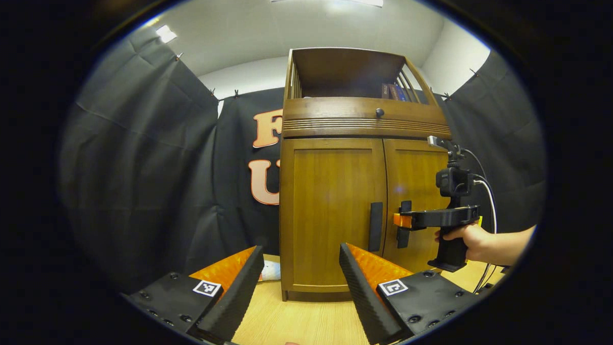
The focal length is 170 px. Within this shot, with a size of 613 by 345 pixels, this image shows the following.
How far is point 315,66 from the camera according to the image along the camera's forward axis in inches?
27.55

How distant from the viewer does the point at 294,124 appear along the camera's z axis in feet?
1.489

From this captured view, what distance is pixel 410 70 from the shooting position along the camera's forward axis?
0.503 metres

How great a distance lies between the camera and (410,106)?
16.89 inches

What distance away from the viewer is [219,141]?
41.95 inches

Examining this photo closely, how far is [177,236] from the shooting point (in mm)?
647

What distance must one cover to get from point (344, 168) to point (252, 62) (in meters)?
2.414

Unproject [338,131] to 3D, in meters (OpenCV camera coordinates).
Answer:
(0.090, -0.130, 0.436)

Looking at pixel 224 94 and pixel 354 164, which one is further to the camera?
pixel 224 94

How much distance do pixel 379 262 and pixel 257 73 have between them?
7.676 ft

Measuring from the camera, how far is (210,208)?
930 mm

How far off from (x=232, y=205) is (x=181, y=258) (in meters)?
0.567

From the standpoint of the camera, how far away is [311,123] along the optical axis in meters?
0.450

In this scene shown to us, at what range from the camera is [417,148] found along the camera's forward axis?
1.323 feet

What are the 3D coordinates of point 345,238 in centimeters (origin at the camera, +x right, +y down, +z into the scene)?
(10.5, 19.8, 38.8)

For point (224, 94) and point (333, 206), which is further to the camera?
point (224, 94)

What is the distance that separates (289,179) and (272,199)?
609 mm

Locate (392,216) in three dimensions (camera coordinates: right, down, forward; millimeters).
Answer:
(235, 133, 385)

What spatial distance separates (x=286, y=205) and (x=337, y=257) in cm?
21.8

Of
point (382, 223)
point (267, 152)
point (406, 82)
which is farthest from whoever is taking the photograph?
point (267, 152)

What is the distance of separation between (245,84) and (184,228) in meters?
1.923

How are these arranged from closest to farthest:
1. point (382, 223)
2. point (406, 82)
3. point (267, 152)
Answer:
1. point (382, 223)
2. point (406, 82)
3. point (267, 152)

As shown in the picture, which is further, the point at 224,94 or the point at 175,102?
the point at 224,94
